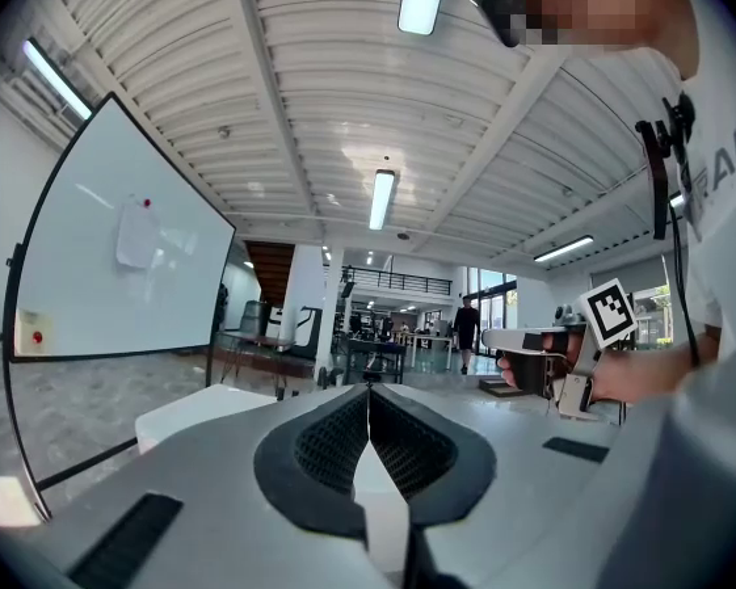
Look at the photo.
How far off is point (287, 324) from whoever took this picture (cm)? About 393.5 cm
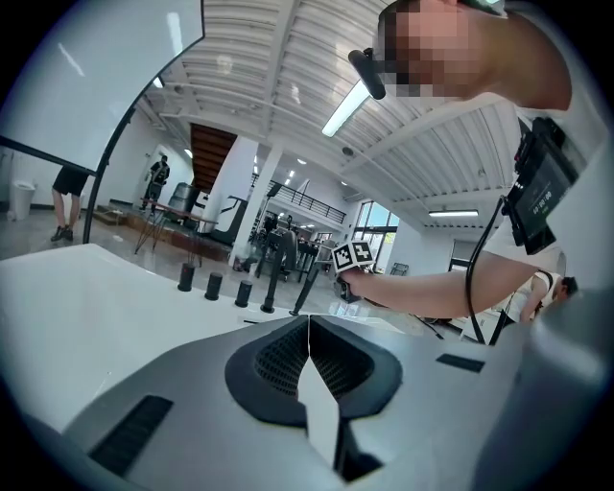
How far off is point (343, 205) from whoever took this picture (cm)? About 564.7 cm
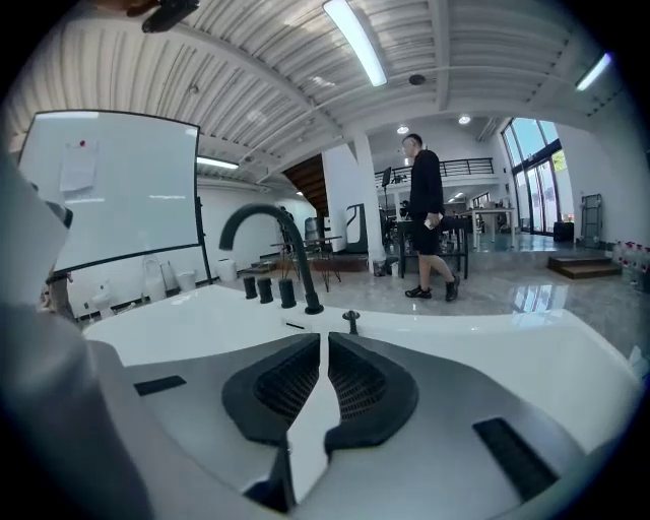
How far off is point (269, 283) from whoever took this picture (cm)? About 51.1 cm
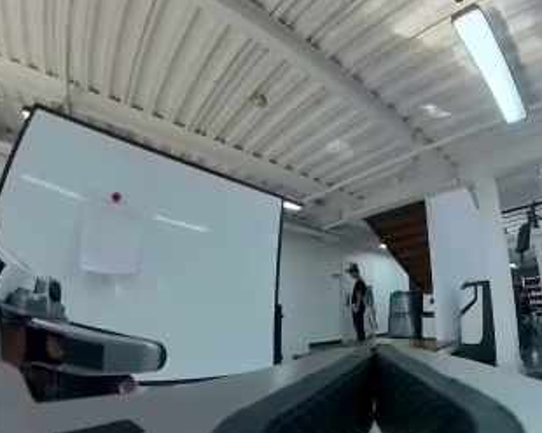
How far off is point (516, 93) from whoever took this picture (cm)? About 121.3 cm
